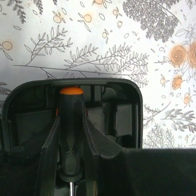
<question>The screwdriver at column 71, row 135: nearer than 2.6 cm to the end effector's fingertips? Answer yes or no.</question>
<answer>yes</answer>
